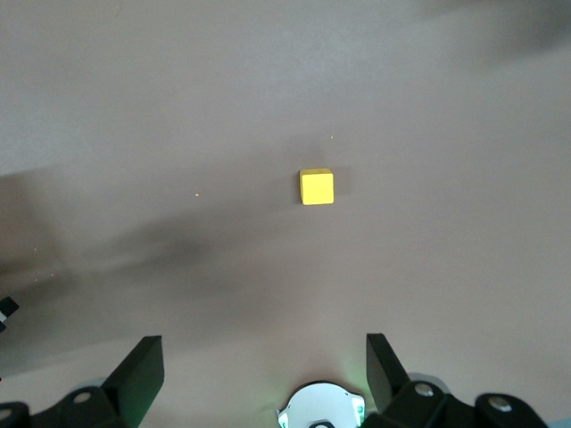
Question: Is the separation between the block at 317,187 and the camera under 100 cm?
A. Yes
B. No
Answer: A

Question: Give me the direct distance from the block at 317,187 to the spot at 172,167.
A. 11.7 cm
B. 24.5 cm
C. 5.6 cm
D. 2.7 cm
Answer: B

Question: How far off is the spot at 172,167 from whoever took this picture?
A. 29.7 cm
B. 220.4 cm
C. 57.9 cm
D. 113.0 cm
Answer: C

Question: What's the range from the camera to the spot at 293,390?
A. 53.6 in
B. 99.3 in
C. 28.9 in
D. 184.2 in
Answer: C

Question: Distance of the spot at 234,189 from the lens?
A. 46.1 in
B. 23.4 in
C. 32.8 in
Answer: B

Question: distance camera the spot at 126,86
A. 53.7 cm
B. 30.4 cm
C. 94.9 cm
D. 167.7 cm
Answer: A

